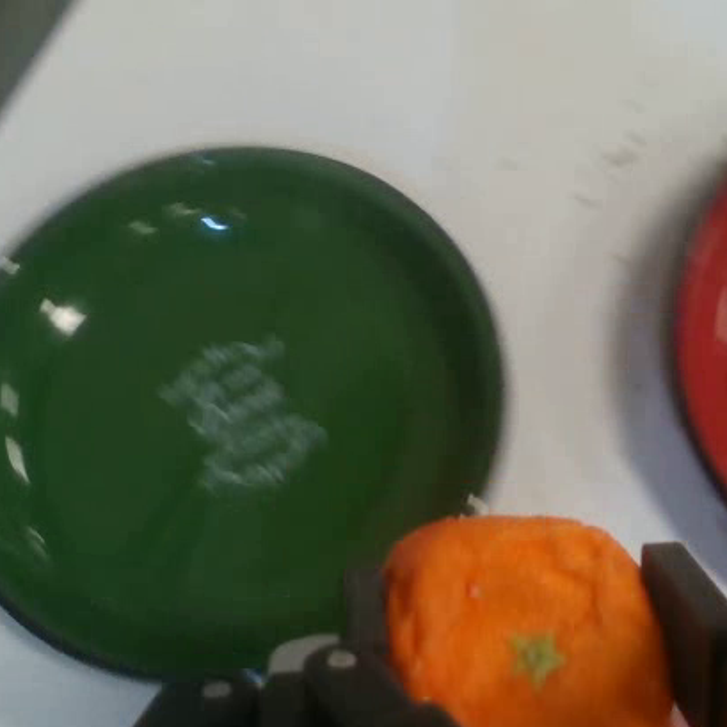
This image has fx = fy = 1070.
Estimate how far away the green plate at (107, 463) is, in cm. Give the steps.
Real span ≈ 22.6 cm
Opposite edges: (3, 605), (417, 207)
Apparent span = √((417 - 3)² + (605 - 207)²) = 574 px
Depth = focal length · real span / apparent span = 1070 · 22.6 / 574 = 42.1 cm
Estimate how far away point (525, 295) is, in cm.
45.4
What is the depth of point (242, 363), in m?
0.447
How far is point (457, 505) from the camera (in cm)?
41.7
